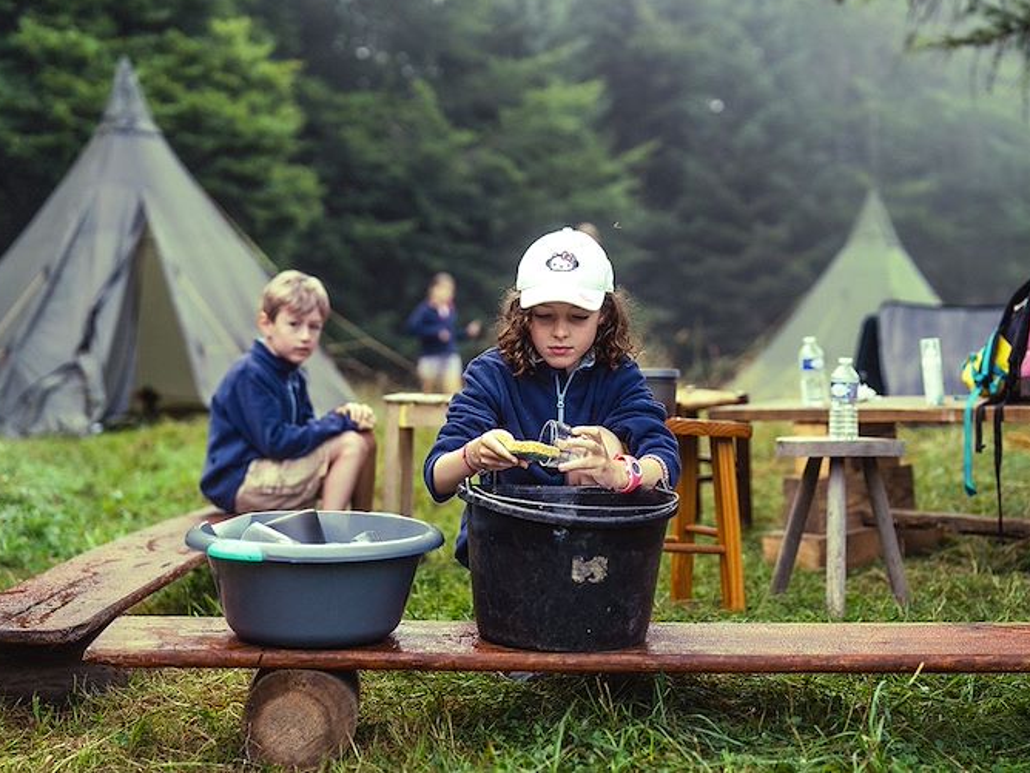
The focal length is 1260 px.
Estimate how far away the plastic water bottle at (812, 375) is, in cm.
501.6
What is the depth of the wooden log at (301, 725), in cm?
236.7
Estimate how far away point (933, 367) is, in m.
4.648
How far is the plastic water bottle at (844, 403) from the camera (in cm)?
411.7
